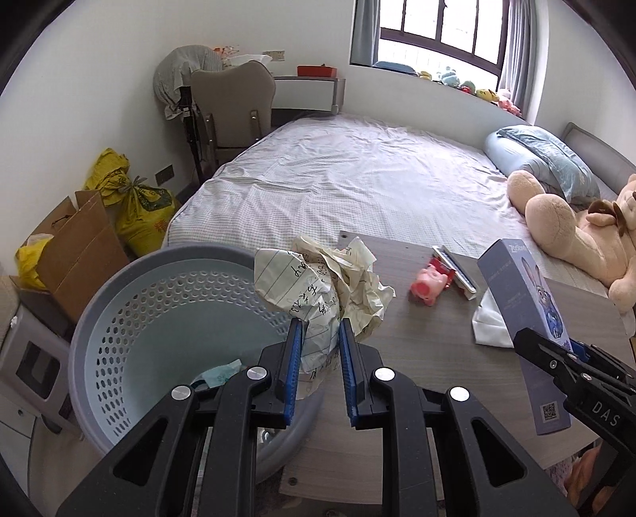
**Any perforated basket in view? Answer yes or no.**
Yes

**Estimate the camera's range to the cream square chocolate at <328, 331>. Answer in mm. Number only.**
Cream square chocolate not found

